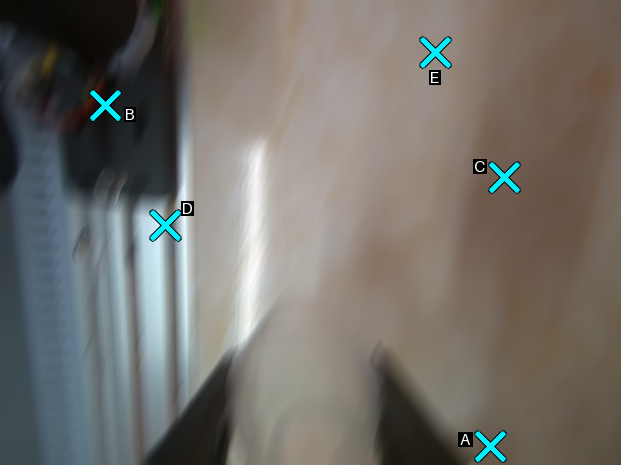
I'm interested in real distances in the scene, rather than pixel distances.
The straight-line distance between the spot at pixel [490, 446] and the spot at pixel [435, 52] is 0.211 metres.
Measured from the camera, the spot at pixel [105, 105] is 0.141 metres away.
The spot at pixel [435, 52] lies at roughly 0.128 metres from the camera.
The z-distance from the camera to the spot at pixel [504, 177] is 0.136 metres.
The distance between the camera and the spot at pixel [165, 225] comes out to 0.164 metres.
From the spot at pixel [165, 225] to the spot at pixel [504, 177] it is 0.195 metres.
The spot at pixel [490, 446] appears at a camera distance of 0.164 metres.
